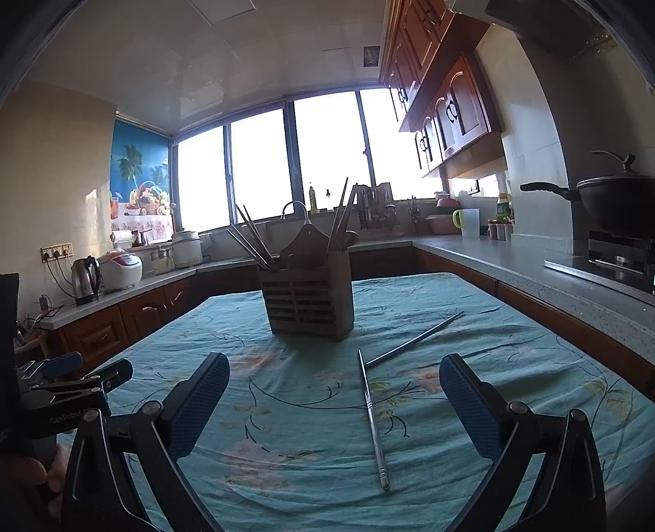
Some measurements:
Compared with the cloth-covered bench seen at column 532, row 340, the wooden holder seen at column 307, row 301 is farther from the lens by 13.7 centimetres.
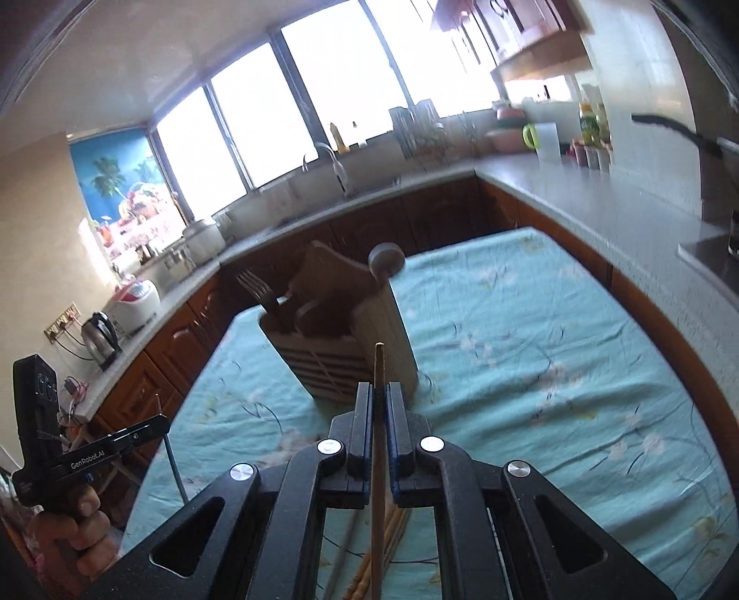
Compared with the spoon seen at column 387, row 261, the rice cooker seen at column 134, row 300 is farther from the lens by 67.9 centimetres.
